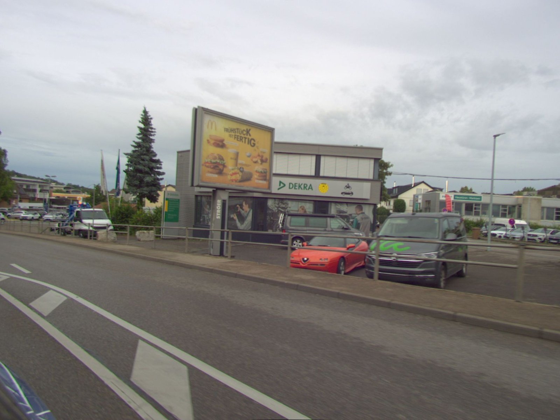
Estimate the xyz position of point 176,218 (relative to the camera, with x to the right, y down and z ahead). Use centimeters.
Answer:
(-809, 64, 2782)

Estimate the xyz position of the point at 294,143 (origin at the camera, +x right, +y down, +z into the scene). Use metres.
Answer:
(0.93, -4.11, 22.13)

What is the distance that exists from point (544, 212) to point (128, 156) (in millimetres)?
64140

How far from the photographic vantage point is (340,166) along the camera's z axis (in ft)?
72.8

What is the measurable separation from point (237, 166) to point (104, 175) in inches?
1005

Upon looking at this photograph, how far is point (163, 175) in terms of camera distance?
116ft

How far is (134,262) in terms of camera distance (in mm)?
11166

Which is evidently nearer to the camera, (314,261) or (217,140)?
(314,261)

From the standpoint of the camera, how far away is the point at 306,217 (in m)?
18.8

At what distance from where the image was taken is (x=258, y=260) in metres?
15.2

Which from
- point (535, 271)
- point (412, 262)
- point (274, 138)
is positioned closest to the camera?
point (412, 262)

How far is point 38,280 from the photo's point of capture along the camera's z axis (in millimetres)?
8222

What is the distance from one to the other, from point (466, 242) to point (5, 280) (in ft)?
32.0

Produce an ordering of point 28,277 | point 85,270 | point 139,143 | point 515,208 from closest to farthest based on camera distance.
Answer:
1. point 28,277
2. point 85,270
3. point 139,143
4. point 515,208

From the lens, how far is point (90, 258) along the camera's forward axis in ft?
41.6

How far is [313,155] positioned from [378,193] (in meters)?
4.78

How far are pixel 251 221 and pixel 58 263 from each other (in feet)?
40.9

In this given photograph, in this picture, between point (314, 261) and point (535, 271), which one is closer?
point (314, 261)

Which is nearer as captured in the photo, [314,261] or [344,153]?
[314,261]

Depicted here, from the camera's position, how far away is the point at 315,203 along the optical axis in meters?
22.3

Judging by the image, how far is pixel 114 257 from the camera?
12714mm

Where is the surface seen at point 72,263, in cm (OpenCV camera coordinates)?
(-651, 162, 1121)

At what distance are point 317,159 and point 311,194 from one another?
223 centimetres
